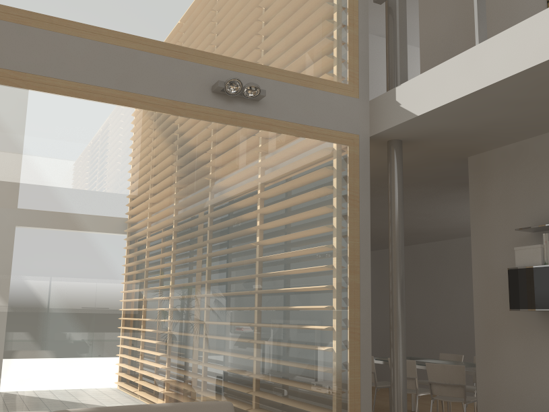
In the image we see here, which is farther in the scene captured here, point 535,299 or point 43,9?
point 535,299

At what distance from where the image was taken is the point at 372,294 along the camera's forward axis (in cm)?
1264

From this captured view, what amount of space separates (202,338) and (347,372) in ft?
3.77

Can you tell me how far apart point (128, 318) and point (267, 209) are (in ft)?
3.96

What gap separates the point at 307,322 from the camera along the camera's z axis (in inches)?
167

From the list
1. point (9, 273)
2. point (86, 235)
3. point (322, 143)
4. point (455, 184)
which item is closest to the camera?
point (9, 273)

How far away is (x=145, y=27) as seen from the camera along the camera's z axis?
403 centimetres

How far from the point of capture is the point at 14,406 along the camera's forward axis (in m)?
3.33

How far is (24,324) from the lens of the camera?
341 centimetres

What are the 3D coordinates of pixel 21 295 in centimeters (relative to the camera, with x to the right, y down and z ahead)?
(-144, 51, 343)

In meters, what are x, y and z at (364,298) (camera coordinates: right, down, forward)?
(0.68, 0.70, 4.49)

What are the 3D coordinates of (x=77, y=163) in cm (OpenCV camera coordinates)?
(-121, -26, 368)

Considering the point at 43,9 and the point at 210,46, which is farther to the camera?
the point at 210,46

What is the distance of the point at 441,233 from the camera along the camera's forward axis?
1003 cm

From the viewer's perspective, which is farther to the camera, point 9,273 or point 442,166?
point 442,166

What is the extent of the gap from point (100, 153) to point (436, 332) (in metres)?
8.51

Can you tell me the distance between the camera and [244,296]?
4.05 metres

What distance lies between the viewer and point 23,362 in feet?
11.1

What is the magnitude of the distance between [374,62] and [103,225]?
605 cm

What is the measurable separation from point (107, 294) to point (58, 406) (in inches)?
26.8

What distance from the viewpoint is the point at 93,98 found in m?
3.79

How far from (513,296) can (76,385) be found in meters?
3.03

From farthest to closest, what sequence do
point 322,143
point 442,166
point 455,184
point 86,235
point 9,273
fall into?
point 455,184
point 442,166
point 322,143
point 86,235
point 9,273
